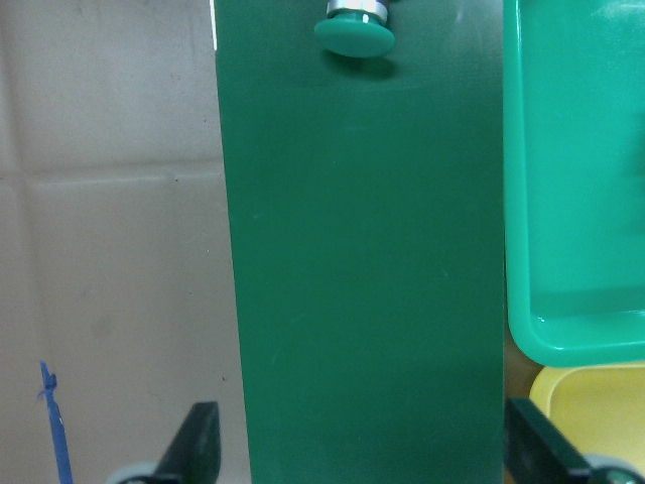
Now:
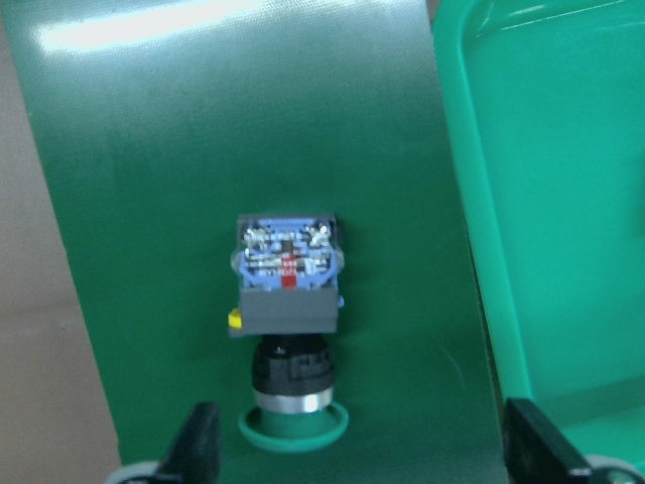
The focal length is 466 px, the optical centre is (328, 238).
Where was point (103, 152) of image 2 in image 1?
[261, 31]
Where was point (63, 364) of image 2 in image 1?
[173, 211]
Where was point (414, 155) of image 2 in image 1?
[477, 65]
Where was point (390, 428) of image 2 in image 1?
[428, 263]
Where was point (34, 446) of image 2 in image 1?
[140, 272]
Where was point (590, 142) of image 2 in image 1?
[606, 95]
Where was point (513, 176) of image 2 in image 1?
[542, 113]
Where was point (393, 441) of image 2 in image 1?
[428, 274]
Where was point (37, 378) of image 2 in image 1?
[152, 219]
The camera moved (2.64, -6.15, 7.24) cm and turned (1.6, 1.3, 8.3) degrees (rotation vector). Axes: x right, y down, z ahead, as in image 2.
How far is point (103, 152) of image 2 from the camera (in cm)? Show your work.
Match in image 1: (261, 31)
Lens distortion: small
Without the rotation = (261, 31) rotated by (-1.6, -1.3, -8.3) degrees = (223, 58)
Disparity in x = 223 - 103 = 120 px
Pixels from centre = 223 - 328 = -105 px
Depth = (focal length × move right - pixels from centre × move ahead) / disparity = (466 × 2.64 - (-105) × 7.24) / 120 = (1230.24 - (-760.2)) / 120 = 1990.44 / 120 = 16.6 cm
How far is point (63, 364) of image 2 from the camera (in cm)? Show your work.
Match in image 1: (173, 211)
Lens distortion: small
Without the rotation = (173, 211) rotated by (-1.6, -1.3, -8.3) degrees = (160, 247)
Disparity in y = 247 - 364 = -117 px
Pixels from centre = 247 - 238 = 9 px
Depth = (focal length × move down - pixels from centre × move ahead) / disparity = (466 × (-6.15) - 9 × 7.24) / (-117) = (-2865.9 - 65.16) / (-117) = -2931.06 / (-117) = 25.1 cm
